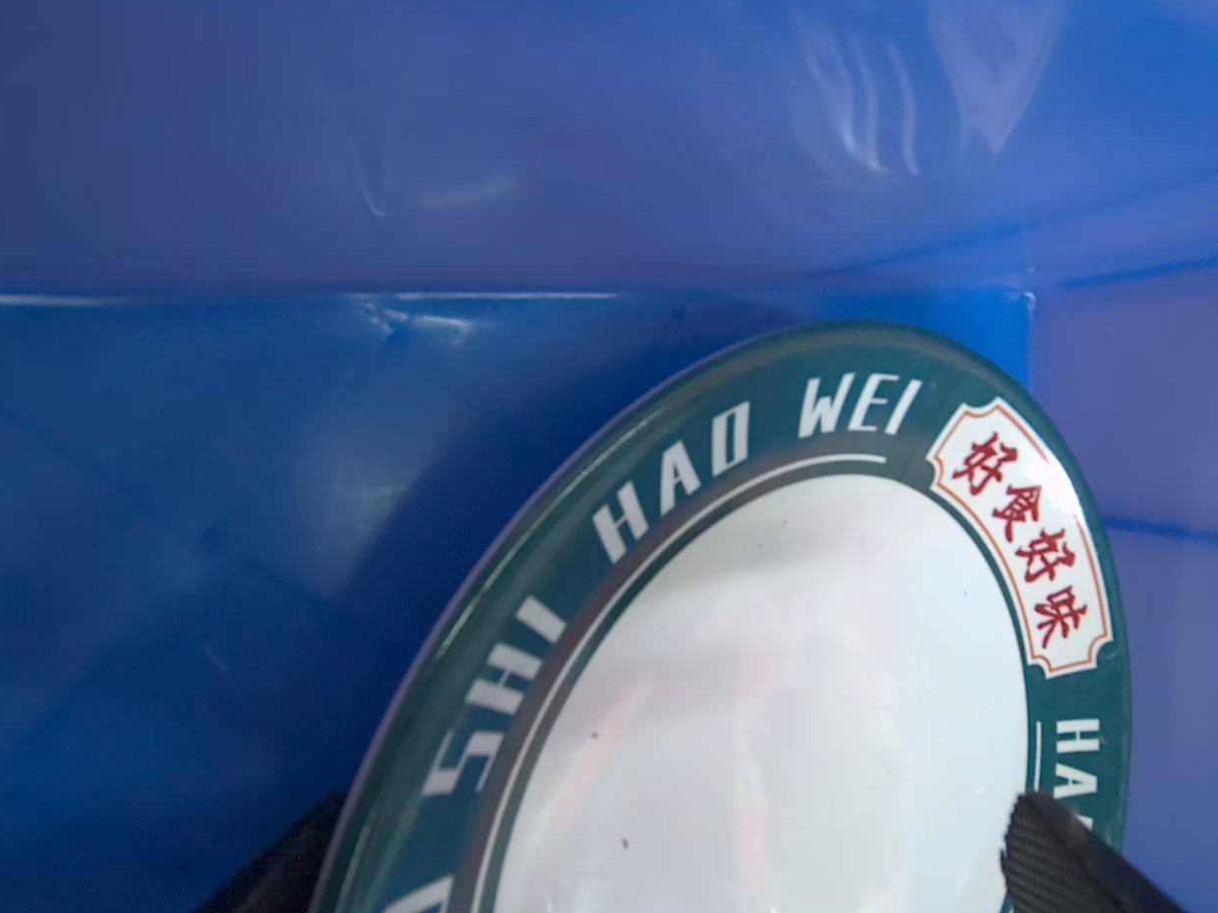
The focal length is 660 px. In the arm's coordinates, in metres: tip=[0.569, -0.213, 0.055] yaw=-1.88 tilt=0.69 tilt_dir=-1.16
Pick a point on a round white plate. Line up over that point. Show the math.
Round white plate: at (772, 716)
Going straight down, the gripper lands at: (632, 779)
Error right in the image ≈ 0.029 m
Error up in the image ≈ 0.003 m
Image right, in the arm's axes = (cos(yaw), sin(yaw)) = (cos(-1.88), sin(-1.88)) = (-0.304, -0.953)
Image up, in the arm's axes = (-sin(yaw), cos(yaw)) = (0.953, -0.304)
Move = error right * image right + error up * image up = 0.029 * (-0.304, -0.953) + 0.003 * (0.953, -0.304) = (-0.006, -0.029) m
Goal = tip + move = (0.569, -0.213) + (-0.006, -0.029) = (0.563, -0.242) m
Length of the move = sqrt((-0.006)^2 + (-0.029)^2) = 0.030 m
Already lined up (within 0.02 m)? 0.030 >= 0.02, so no
